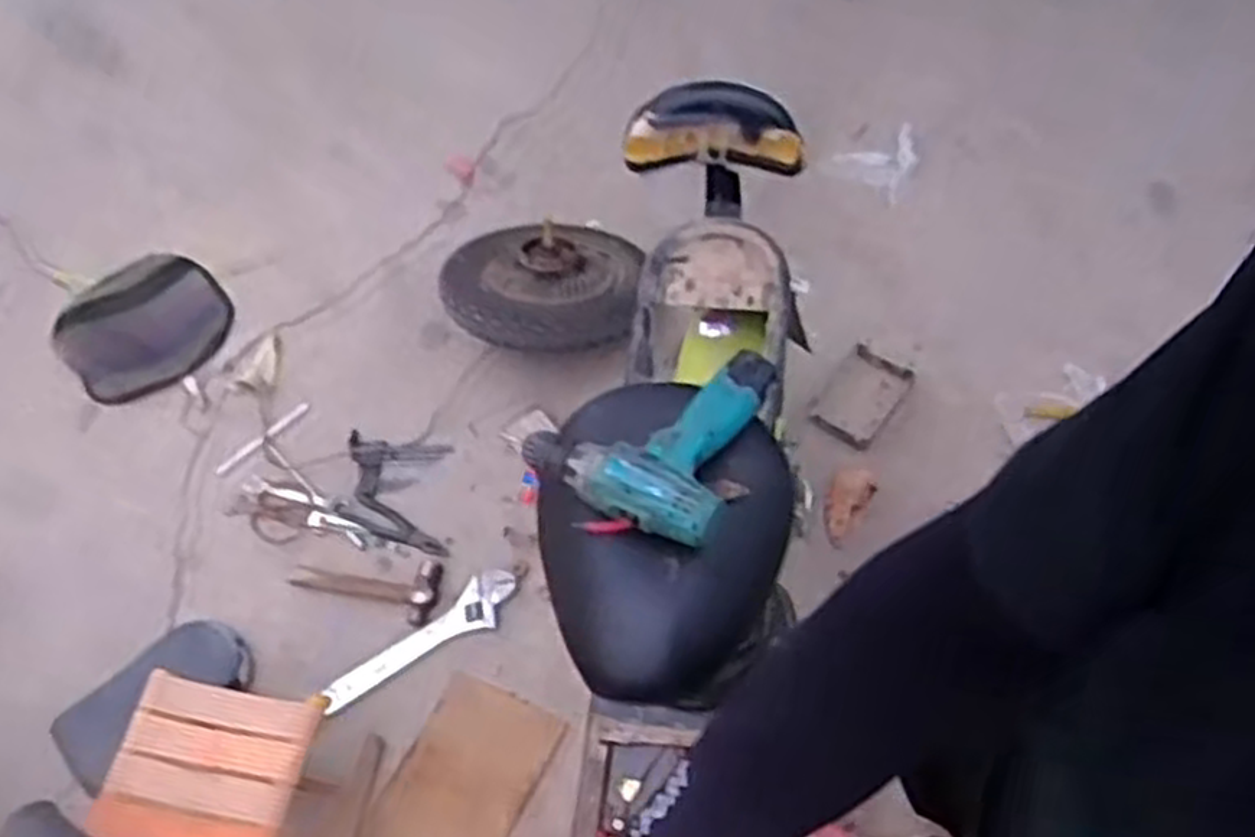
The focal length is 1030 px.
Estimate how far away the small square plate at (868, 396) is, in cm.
171.1
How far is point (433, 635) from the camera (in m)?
1.581
